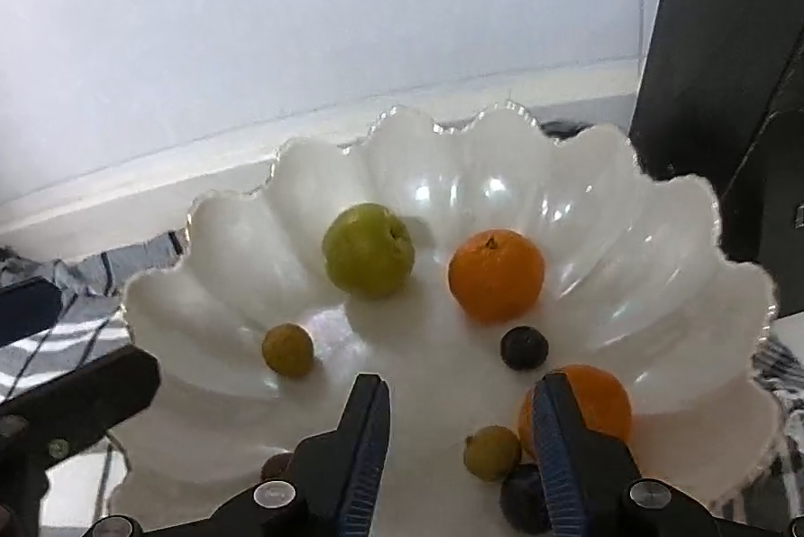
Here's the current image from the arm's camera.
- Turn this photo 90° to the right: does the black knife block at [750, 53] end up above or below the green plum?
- below
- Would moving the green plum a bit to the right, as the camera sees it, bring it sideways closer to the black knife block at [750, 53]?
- yes
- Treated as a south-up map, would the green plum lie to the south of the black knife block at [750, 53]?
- no
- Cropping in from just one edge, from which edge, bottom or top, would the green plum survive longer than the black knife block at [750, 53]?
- top
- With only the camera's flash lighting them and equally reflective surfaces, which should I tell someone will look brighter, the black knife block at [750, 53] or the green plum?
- the black knife block
